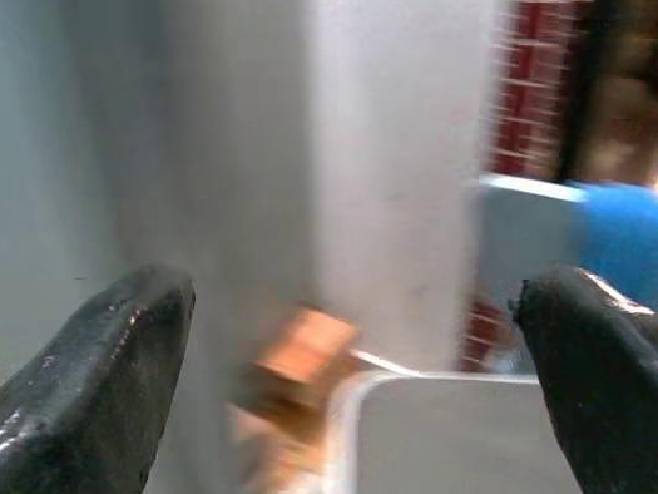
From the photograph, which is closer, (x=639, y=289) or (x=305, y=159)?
(x=639, y=289)

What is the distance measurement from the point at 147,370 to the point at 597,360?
0.222ft

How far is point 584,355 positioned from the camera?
80mm

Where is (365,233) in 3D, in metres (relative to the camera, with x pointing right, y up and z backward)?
(0.067, 0.024, -0.944)

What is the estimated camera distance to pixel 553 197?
512mm

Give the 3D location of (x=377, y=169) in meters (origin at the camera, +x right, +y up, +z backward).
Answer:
(0.084, 0.133, -0.876)

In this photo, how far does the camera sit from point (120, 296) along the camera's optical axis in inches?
3.03

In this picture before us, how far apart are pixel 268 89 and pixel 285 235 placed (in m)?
0.247

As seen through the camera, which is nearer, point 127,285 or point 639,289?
point 127,285

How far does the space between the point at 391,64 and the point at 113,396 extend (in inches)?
31.95

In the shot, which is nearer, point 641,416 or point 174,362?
point 641,416

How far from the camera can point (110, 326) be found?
2.73 inches

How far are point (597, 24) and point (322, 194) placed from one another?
20.09 inches

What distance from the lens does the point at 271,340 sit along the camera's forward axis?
0.925 meters

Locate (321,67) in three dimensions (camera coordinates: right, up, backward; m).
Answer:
(-0.013, 0.304, -0.856)

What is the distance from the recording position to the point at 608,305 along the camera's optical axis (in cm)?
7.8

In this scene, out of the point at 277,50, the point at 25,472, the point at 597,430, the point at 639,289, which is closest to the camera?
the point at 25,472

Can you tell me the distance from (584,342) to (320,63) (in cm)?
84.3

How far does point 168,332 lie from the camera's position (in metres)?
0.084

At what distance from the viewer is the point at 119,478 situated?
68mm

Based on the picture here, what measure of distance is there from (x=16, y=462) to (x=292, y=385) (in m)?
0.871

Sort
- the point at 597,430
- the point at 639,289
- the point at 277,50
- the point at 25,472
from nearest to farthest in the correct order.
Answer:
1. the point at 25,472
2. the point at 597,430
3. the point at 639,289
4. the point at 277,50

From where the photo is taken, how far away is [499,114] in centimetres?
75.7
